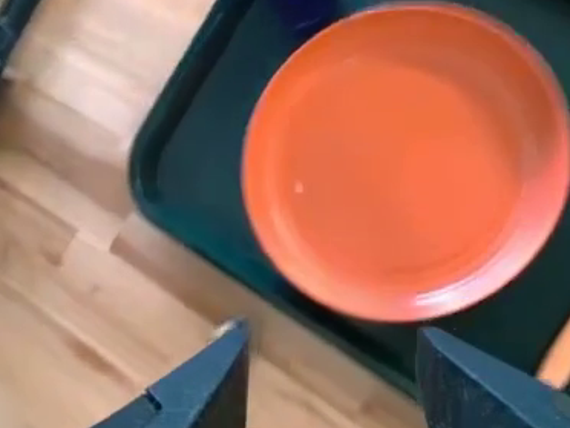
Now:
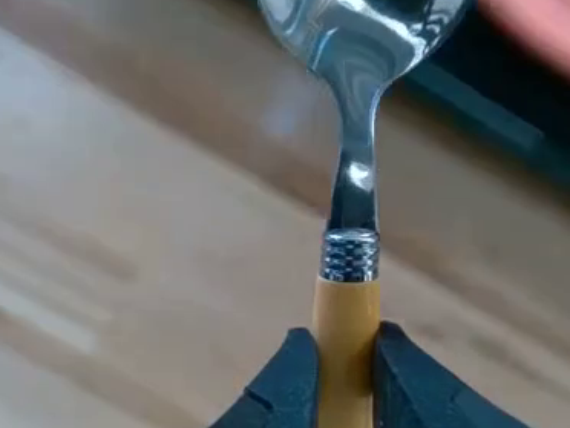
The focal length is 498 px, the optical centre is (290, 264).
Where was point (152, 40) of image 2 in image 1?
[181, 270]
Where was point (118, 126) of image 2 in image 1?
[167, 302]
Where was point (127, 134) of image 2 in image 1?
[170, 305]
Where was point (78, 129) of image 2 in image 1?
[153, 302]
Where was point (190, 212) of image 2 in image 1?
[190, 337]
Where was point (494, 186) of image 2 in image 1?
[312, 334]
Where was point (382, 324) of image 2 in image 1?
on the gripper
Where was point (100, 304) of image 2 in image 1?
[154, 372]
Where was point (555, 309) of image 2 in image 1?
[338, 392]
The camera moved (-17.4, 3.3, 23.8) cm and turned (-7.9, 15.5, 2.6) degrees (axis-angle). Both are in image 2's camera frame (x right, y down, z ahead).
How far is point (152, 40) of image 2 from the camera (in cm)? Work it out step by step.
In image 1: (181, 270)
Lens distortion: small
Without the rotation = (181, 270) rotated by (7.9, -15.5, -2.6) degrees = (24, 206)
Shift in y = 206 - 40 = 166 px
Pixels from centre = 206 - 264 = -58 px
Depth = (focal length * move down - pixels from centre * move ahead) / shift = (498 * 3.3 - (-58) * 23.8) / 166 = (1643.4 - (-1380.4)) / 166 = 3023.8 / 166 = 18.2 cm
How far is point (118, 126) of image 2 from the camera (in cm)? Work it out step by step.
In image 1: (167, 302)
Lens distortion: small
Without the rotation = (167, 302) rotated by (7.9, -15.5, -2.6) degrees = (10, 243)
Shift in y = 243 - 126 = 117 px
Pixels from centre = 243 - 264 = -21 px
Depth = (focal length * move down - pixels from centre * move ahead) / shift = (498 * 3.3 - (-21) * 23.8) / 117 = (1643.4 - (-499.8)) / 117 = 2143.2 / 117 = 18.3 cm
